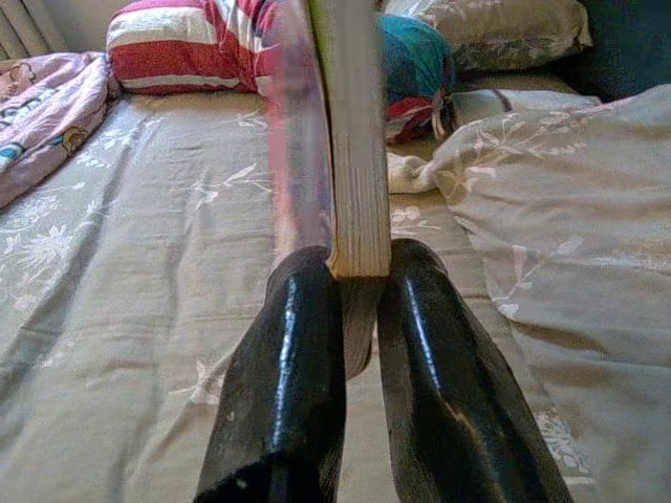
- Is the book at x=352, y=157 out past 17 centimetres from the camera?
- No.
- does point x=553, y=348 exceed 50 centimetres in distance from the camera
- No.
- So how far away from us is point x=192, y=23 in this picture, in cm? Roughly is fine. Spell it out.
- Eighty-three centimetres.
- Depth reading at point x=552, y=141, in cm? Roughly is fine. Spell it out.
- Forty-eight centimetres.
